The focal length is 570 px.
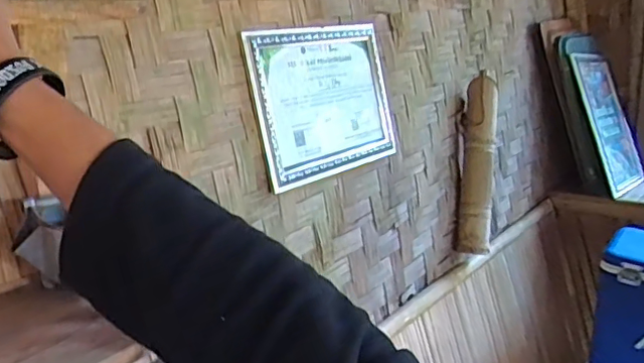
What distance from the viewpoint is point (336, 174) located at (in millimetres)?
1037

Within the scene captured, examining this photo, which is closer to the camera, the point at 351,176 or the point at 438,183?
the point at 351,176

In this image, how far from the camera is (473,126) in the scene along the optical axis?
1380 millimetres

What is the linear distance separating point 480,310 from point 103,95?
104.8 cm

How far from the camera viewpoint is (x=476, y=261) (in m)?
1.392

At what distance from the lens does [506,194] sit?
1.631m

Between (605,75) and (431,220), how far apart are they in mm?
1045

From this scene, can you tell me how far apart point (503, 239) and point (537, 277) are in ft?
0.827

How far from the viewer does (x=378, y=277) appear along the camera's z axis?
1.152 metres

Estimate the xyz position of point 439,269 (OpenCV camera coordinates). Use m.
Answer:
(0.272, 0.204, 1.322)

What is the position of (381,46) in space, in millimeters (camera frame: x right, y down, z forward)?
(123, -275, 1169)

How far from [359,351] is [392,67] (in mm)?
999

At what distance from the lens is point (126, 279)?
0.289m

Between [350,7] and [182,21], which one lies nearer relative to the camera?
[182,21]

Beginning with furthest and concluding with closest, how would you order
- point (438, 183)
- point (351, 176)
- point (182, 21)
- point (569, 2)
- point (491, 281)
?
point (569, 2) → point (491, 281) → point (438, 183) → point (351, 176) → point (182, 21)

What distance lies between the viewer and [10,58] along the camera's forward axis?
292 mm

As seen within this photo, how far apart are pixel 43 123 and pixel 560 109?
1.727 metres

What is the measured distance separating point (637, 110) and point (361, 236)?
4.612ft

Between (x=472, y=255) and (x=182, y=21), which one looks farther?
(x=472, y=255)

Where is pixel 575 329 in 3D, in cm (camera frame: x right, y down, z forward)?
(77.1, 44.9, 173.7)

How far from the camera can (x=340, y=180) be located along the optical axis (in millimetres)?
1051

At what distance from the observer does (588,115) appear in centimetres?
179.8

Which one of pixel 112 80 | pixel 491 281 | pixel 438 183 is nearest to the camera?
pixel 112 80
